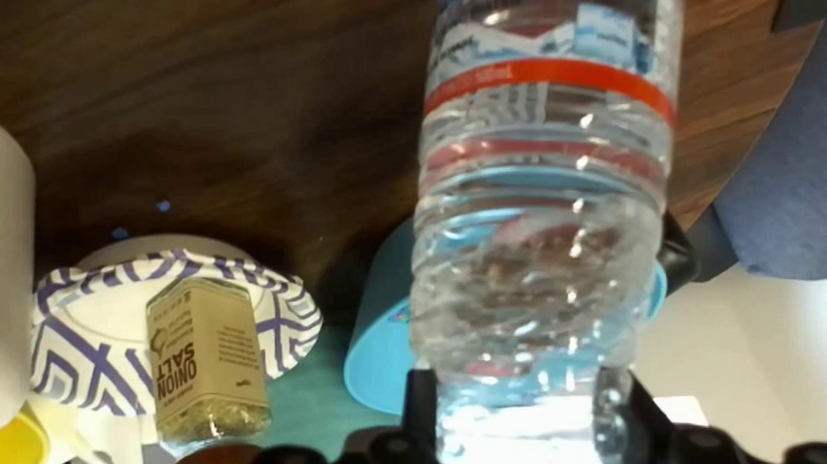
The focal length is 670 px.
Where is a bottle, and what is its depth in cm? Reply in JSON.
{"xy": [554, 55], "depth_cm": 14.9}
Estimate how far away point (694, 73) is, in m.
0.288
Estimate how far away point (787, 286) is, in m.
1.238
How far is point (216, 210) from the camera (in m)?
0.300
